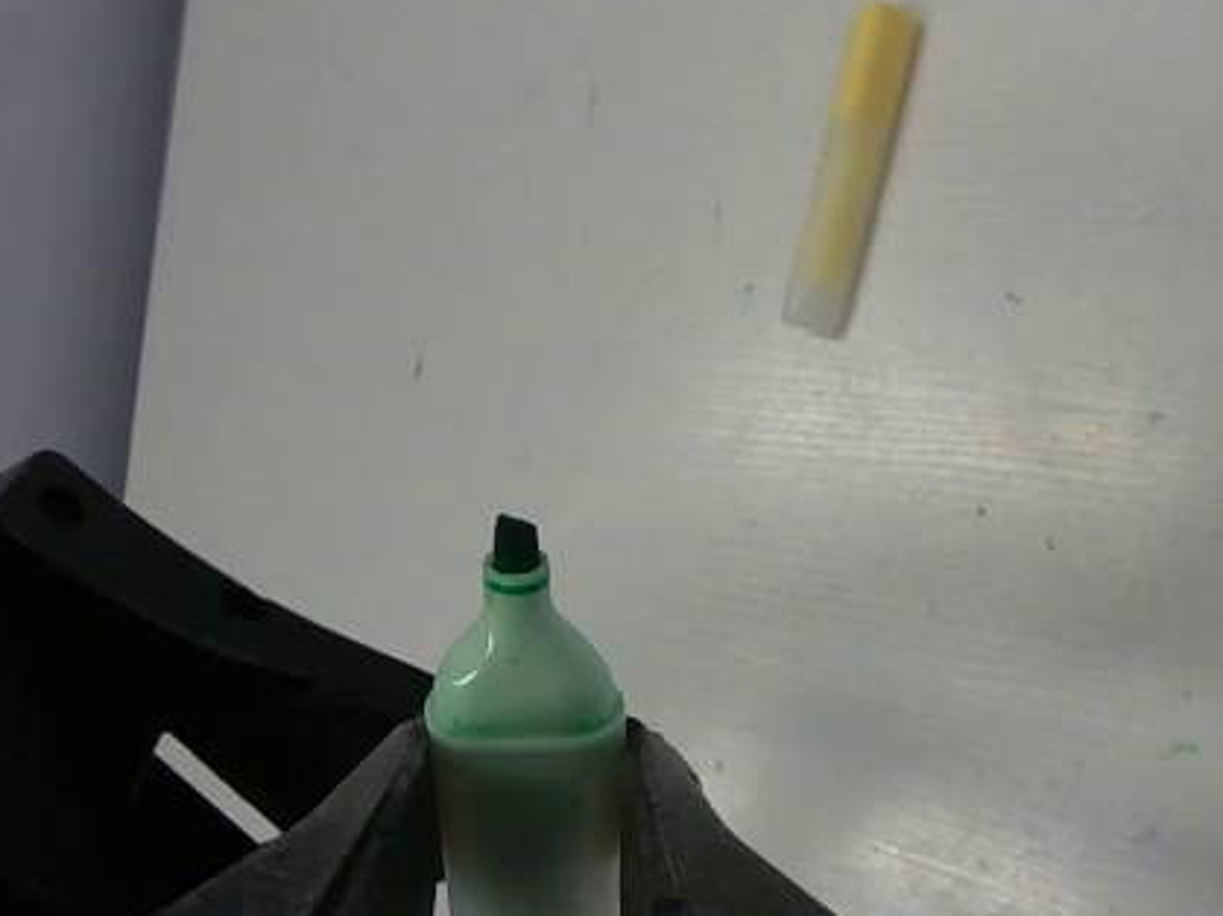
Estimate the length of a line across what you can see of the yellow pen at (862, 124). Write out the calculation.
True size ≈ 11.7 cm
Edge pixels: (810, 333), (892, 6)
Size in pixels = √((892 - 810)² + (333 - 6)²) = 337 px
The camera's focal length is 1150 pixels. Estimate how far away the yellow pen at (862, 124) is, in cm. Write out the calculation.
Depth = focal length · true size / size in pixels = 1150 · 11.7 / 337 = 39.9 cm
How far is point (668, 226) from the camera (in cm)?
47.9
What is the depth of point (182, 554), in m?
0.193
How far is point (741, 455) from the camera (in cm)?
46.1
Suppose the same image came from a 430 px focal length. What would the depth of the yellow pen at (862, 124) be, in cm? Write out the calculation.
Depth = focal length · true size / size in pixels = 430 · 11.7 / 337 = 14.9 cm
